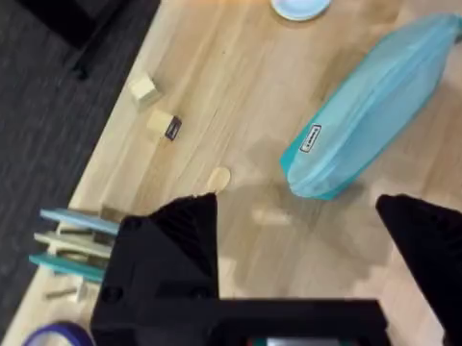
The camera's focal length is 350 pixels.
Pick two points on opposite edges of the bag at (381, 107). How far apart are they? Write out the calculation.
Real size ~ 7.9 cm
Opposite edges: (347, 78), (403, 126)
Size in pixels = sqrt((403 - 347)**2 + (126 - 78)**2) = 74 px
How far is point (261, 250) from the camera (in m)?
0.42
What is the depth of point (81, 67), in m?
1.54
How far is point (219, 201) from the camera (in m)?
0.44
